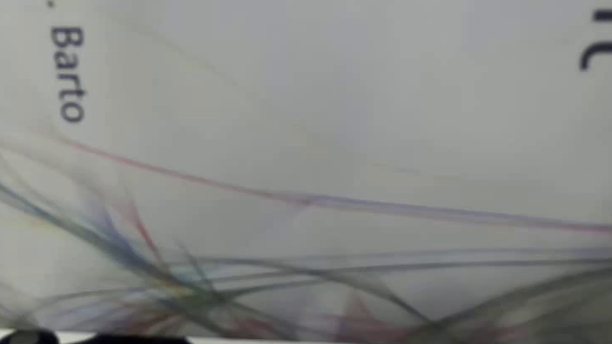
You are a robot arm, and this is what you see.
What's the depth to the point at (586, 217), in cm?
10 cm
What's the depth to the point at (282, 127), in cm?
9 cm
What's the depth to the point at (349, 138), in cm?
9 cm
What's the depth to the point at (537, 232), in cm?
10 cm
What's the depth to the point at (183, 73), in cm?
9 cm
What's the depth to the point at (472, 161), in cm?
9 cm
Is the point at (543, 103) at less than 7 cm from the camera?
no
Tell me the distance between the point at (537, 232) and the point at (282, 127). (in cm)
4 cm
